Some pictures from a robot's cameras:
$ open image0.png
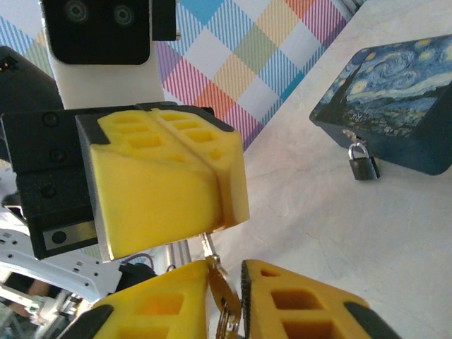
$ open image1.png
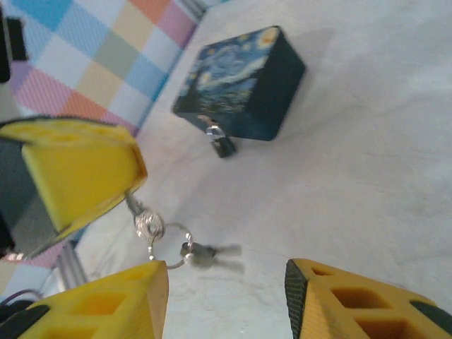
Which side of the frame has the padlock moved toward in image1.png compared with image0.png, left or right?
Left.
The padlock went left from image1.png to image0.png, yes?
No.
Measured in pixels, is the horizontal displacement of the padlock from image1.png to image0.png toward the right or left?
Right.
